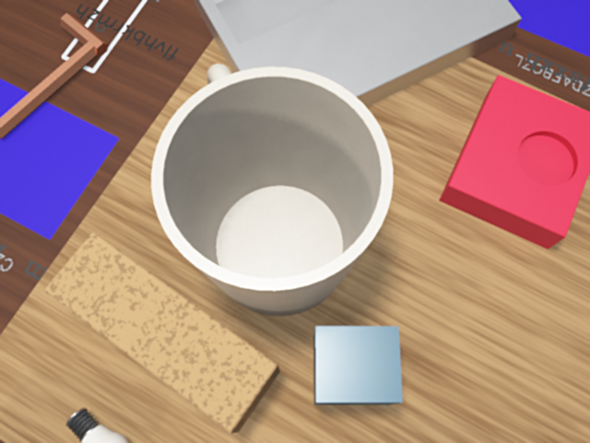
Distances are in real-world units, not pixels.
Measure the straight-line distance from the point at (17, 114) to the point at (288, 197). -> 0.163 metres.
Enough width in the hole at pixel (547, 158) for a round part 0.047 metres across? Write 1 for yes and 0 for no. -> 0
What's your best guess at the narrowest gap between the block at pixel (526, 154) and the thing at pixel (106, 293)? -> 0.127 metres.
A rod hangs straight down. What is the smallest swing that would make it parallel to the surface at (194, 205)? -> 5 deg.
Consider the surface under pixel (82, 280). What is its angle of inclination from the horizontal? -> 0 deg.
